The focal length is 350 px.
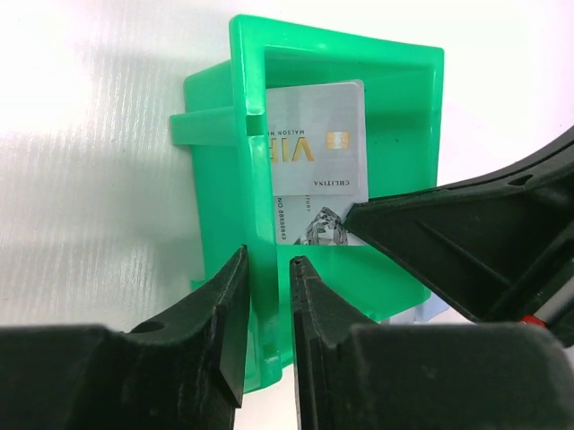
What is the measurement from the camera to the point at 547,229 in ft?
0.449

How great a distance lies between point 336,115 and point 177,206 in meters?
0.096

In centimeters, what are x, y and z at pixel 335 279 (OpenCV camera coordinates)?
(3.3, 4.2, 24.7)

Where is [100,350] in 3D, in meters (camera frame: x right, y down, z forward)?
(-0.021, 0.015, 0.039)

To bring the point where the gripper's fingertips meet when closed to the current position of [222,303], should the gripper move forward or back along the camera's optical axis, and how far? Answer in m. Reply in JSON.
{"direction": "back", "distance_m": 0.056}

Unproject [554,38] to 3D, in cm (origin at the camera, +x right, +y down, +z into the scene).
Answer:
(33.5, -22.9, 43.9)

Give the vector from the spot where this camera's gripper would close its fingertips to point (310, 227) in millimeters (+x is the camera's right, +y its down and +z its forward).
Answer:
(18, -15, 38)

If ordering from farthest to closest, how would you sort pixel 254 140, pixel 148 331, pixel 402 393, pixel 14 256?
pixel 14 256
pixel 254 140
pixel 148 331
pixel 402 393

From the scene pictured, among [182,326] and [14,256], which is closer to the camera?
[182,326]

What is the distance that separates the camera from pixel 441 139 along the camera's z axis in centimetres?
32.7

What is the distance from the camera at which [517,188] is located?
140 millimetres

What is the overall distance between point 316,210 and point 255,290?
64 millimetres

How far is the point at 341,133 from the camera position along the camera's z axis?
163 mm

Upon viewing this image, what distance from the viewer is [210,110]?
0.142 m

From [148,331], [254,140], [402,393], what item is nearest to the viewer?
[402,393]

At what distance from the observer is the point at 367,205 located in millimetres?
176

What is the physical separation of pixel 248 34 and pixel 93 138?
3.59 inches

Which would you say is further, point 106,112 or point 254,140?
point 106,112

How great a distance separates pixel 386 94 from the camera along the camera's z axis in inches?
7.44

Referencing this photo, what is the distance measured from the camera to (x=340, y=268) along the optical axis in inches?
9.72

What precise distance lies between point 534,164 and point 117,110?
0.606 ft

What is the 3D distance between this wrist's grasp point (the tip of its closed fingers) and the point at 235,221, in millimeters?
26

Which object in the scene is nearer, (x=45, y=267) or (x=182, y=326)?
(x=182, y=326)

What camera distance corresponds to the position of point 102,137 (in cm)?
16.1

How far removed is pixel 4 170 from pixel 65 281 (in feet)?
0.178

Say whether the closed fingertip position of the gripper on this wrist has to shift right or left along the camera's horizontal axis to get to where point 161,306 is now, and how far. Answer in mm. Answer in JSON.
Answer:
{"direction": "left", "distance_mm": 64}
